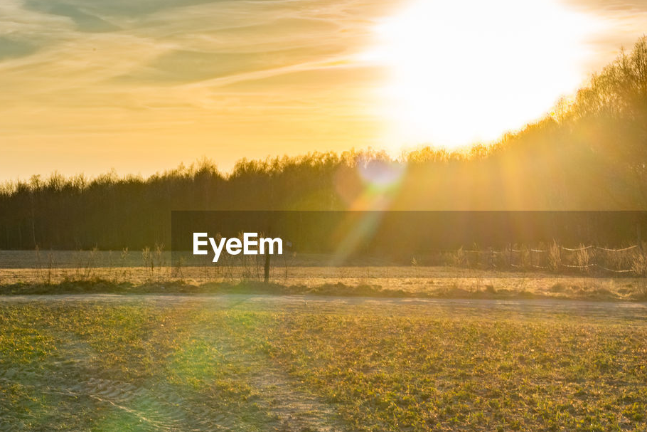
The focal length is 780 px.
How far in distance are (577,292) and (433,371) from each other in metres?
14.7

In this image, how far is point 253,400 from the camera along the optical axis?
989 cm

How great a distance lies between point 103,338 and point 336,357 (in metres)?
4.62

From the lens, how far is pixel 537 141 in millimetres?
52580

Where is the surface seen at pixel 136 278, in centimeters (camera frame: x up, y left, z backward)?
(-231, 689, -2846)

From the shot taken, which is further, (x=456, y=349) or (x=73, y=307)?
(x=73, y=307)

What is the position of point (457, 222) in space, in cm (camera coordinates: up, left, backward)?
(-53, -1068, -6213)

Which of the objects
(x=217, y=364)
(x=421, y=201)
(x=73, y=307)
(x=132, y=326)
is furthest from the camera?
(x=421, y=201)

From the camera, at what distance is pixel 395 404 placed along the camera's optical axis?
31.1ft

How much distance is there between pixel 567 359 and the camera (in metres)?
12.4

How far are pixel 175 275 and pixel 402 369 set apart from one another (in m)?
18.4

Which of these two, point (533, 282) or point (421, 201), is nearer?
point (533, 282)

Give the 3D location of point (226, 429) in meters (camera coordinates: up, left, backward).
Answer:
(-2.42, 1.10, -8.69)

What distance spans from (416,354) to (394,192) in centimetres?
5812

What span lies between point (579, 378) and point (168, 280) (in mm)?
17880

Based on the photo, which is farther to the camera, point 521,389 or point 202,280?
point 202,280

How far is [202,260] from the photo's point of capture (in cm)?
4039

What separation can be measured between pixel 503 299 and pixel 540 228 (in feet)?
105

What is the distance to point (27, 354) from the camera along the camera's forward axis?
12.7 meters

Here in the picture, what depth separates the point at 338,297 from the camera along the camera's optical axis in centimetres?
2294

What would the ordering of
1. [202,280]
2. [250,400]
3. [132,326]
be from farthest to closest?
[202,280] → [132,326] → [250,400]

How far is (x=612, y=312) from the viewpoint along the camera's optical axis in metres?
20.1

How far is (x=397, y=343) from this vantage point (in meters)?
13.9
